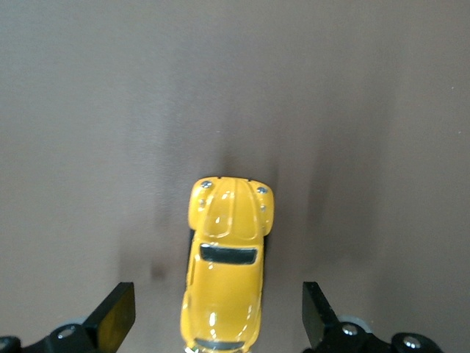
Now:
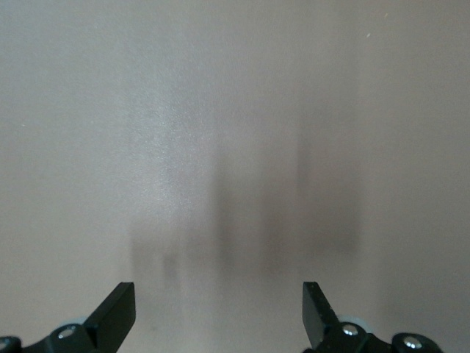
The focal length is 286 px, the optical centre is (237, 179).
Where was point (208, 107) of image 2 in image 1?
out of view
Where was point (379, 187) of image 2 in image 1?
out of view
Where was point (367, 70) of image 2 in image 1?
out of view
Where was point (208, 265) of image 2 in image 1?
out of view
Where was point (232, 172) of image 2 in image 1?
out of view
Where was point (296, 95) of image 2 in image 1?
out of view
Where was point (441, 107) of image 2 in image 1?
out of view
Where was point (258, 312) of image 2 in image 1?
out of view
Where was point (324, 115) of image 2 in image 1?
out of view
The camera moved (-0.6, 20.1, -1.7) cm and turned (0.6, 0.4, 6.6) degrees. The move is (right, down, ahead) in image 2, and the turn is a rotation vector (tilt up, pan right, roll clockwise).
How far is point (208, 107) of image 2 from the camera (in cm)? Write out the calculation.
Same point in image 1: out of view, so can't triangulate
Depth ≈ 19.5 cm
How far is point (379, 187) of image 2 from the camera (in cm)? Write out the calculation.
Same point in image 1: out of view, so can't triangulate
Depth ≈ 20.3 cm
